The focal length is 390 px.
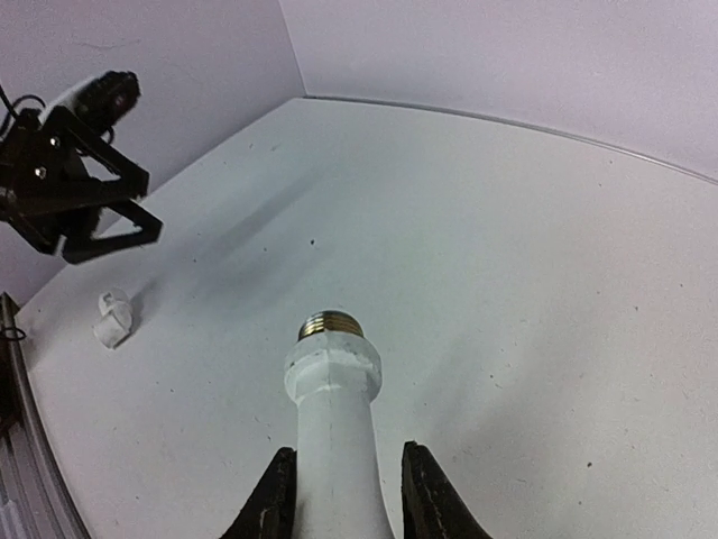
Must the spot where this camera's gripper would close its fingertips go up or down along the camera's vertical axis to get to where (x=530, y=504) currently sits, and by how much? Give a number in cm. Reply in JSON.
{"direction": "down", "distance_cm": 9.6}

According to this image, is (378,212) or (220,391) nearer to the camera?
(220,391)

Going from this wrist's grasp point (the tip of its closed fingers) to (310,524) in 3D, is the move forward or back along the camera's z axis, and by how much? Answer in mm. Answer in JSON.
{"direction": "back", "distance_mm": 31}

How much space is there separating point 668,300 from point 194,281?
48.6 cm

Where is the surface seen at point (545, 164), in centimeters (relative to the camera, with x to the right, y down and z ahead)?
(24.5, -13.3, 43.3)

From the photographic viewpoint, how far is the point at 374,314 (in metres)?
0.331

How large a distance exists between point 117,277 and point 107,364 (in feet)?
0.492

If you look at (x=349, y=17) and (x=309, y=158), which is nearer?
(x=309, y=158)

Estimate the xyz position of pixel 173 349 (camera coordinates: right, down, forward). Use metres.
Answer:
(-0.176, 0.079, 0.352)

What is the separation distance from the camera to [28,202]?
0.163 meters

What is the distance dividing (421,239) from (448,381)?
0.521 ft

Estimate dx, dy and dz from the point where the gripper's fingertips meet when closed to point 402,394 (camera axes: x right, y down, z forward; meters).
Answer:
(0.035, 0.040, 0.179)

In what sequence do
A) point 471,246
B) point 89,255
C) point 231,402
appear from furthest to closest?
point 471,246
point 231,402
point 89,255

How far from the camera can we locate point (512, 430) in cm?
23.4

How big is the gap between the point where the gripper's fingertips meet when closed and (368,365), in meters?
0.027

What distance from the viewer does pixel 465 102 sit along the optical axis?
60.0 centimetres

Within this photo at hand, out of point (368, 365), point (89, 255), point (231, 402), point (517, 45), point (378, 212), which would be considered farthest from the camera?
point (517, 45)

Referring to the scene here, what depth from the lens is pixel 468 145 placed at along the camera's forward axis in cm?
49.8

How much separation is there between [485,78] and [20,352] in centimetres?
81.5

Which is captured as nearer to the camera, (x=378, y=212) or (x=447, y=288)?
(x=447, y=288)

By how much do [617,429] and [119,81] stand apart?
0.444 metres

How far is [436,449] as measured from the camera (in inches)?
9.37

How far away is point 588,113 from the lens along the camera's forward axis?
1.532ft

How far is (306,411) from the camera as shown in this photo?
88mm

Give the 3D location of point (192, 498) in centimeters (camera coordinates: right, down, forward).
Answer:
(-12.0, 17.2, 24.2)

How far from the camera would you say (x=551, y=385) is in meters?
0.248

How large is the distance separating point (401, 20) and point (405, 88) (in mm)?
131
